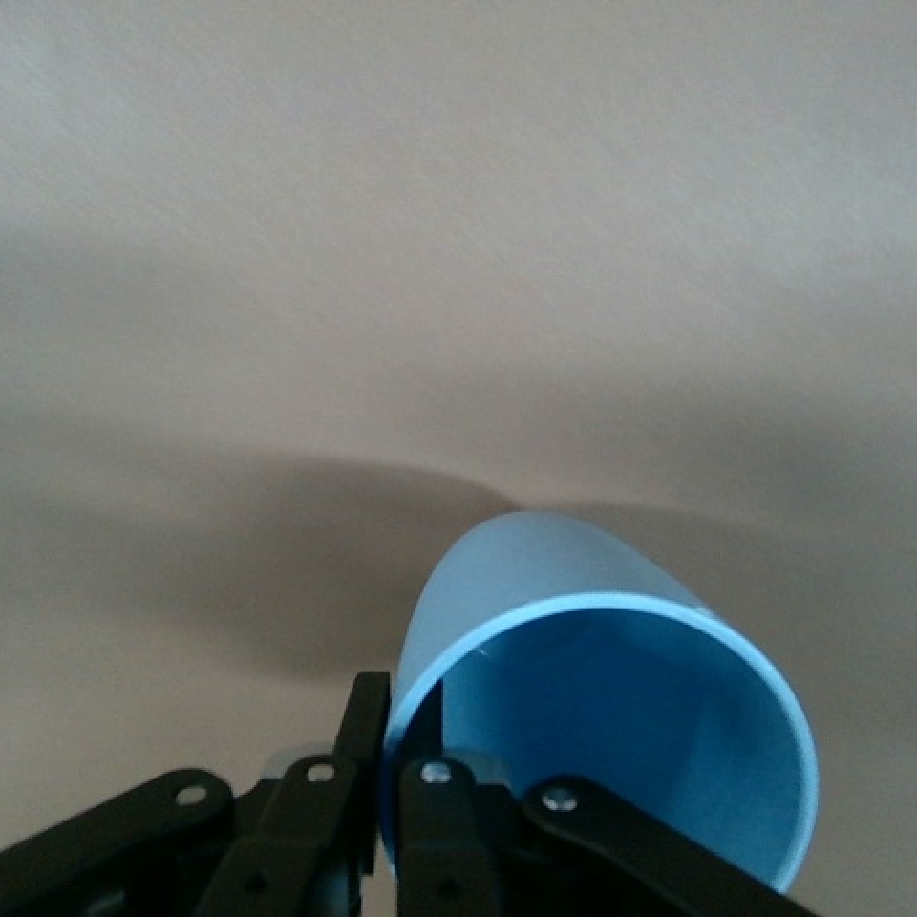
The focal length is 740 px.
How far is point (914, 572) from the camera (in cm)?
26.1
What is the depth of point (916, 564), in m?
0.260
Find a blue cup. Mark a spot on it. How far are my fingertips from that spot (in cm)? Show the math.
Where the fingertips would meet: at (396, 746), depth ≈ 16.4 cm
Blue cup: at (579, 663), depth ≈ 22.4 cm
Ahead = object depth − fingertip depth = 22.4 − 16.4 = 6.0 cm
Right of the fingertips ≈ 5.2 cm
Down from the fingertips ≈ -0.3 cm
Straight-line distance = √(ahead² + right² + down²) = √(6.0² + 5.2² + (-0.3)²) = 7.9 cm
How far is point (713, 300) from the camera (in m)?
0.229
